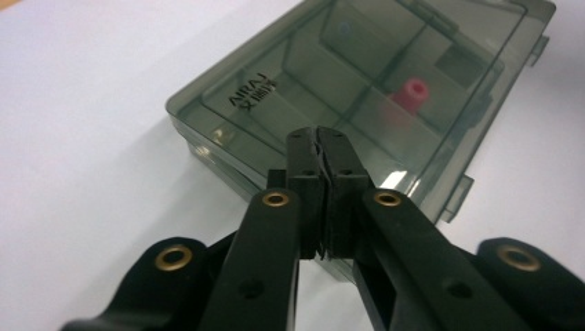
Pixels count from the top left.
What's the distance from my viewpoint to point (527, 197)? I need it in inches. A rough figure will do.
About 9 in.
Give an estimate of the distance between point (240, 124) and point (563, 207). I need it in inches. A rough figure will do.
My estimate is 10 in.
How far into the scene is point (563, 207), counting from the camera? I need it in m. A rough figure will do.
0.23 m from the camera.
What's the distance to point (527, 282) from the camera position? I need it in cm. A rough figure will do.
About 5 cm from the camera.
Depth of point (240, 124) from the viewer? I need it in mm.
Around 158 mm.
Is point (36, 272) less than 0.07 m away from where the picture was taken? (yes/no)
no
